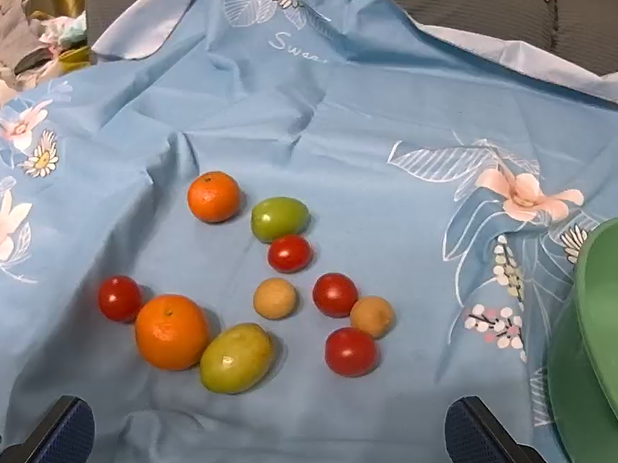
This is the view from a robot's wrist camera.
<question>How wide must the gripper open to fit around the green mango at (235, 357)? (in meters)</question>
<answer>0.045</answer>
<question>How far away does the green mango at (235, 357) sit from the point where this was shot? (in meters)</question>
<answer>0.228</answer>
